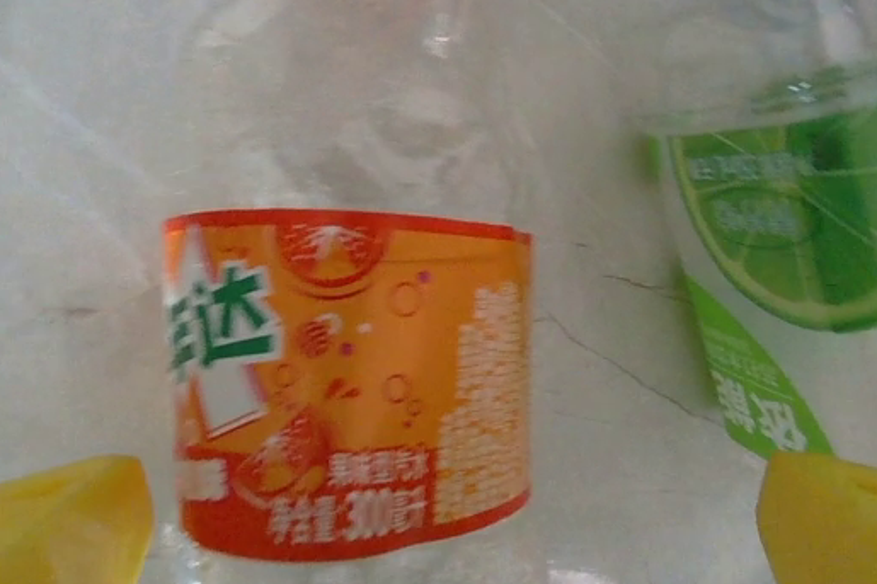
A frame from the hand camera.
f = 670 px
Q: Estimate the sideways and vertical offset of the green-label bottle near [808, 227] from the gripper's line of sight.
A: Right by 0.056 m and up by 0.028 m.
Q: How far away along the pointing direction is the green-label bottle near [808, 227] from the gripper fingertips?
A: 0.027 m.
